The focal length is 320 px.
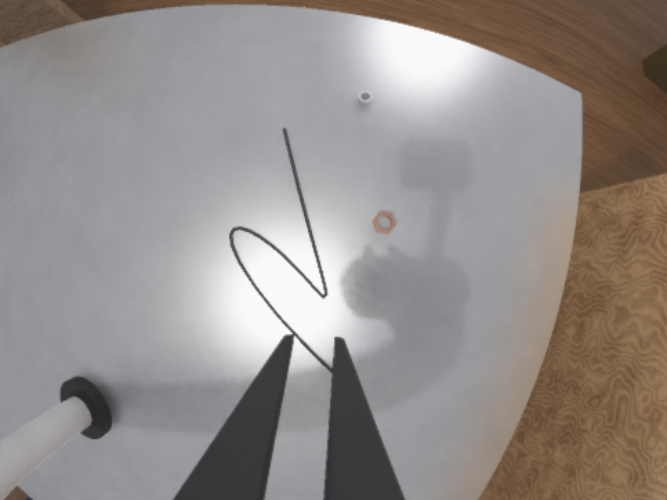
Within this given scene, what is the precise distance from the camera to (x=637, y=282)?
0.394 meters

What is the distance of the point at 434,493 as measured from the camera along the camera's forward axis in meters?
0.293

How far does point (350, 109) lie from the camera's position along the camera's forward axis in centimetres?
29.3

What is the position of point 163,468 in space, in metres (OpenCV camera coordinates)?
(-0.223, 0.287, 0.308)

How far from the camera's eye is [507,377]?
0.948ft

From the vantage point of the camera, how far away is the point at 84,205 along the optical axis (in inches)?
12.12

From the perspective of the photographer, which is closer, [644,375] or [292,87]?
[292,87]

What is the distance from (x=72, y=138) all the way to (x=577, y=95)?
0.653 metres

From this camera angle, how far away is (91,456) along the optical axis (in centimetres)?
31.5

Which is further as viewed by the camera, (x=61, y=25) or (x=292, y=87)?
(x=61, y=25)

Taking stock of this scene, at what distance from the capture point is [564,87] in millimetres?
281

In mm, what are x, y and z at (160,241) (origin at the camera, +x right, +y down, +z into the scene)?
(-182, -9, 303)

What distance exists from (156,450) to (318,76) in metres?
0.483

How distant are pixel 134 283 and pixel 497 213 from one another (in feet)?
1.283

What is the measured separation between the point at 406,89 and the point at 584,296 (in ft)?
1.973

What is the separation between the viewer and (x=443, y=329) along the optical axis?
292 mm

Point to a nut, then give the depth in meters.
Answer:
(391, 220), 0.283 meters

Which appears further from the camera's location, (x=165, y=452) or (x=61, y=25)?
(x=61, y=25)
